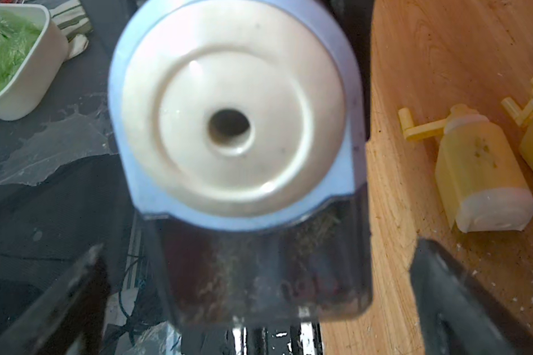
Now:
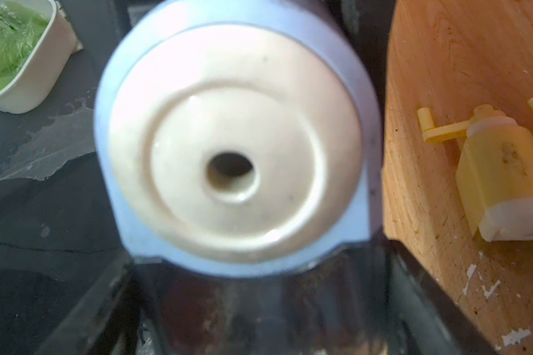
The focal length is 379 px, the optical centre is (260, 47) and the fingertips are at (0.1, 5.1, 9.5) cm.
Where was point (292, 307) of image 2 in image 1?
[287, 262]
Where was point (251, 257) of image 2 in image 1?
[248, 211]
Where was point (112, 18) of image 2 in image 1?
[122, 4]
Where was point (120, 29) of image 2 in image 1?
[128, 13]
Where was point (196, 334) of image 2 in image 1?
[200, 295]
